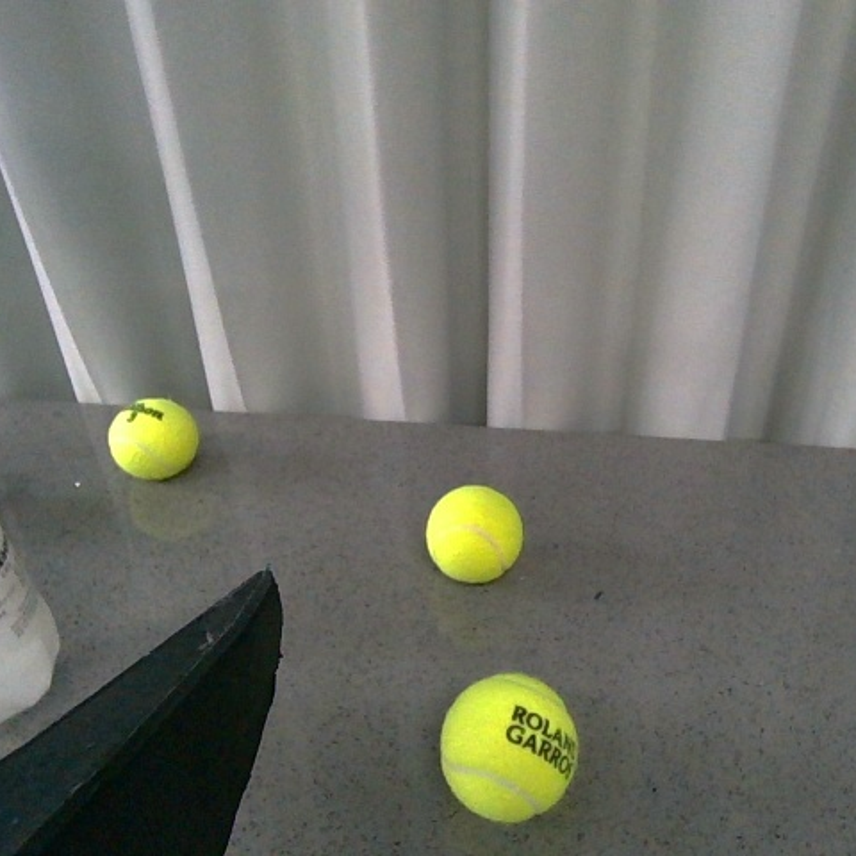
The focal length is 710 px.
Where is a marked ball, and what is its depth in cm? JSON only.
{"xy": [507, 748], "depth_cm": 32.6}
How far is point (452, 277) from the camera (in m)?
0.653
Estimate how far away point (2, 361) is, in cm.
72.4
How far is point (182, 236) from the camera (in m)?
0.612
